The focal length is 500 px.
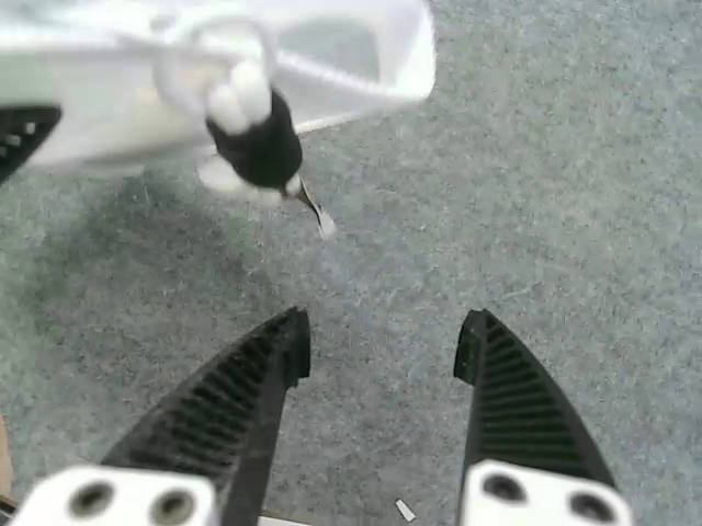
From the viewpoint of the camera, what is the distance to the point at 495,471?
7.7cm

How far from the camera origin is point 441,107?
320 mm

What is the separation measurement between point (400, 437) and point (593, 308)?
0.475 feet

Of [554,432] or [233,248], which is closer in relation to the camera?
[554,432]

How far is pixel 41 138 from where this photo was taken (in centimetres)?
12.7

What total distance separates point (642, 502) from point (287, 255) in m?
0.262

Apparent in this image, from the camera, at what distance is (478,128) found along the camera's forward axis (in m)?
0.321

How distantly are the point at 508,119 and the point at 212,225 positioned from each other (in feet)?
0.654

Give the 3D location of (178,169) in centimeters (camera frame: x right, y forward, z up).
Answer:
(-10.1, 30.2, 5.3)

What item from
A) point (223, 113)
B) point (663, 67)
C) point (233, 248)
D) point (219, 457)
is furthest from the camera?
point (663, 67)

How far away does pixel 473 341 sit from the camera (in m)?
0.124

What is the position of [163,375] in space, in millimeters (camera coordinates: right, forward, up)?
(-105, 288, -68)

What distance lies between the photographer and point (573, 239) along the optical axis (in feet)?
1.041

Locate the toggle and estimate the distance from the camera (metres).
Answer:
(259,149), 0.117 metres

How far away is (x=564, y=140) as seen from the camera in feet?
1.065

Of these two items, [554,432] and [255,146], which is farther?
[255,146]

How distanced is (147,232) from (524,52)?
0.876ft

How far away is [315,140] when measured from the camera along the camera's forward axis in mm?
310
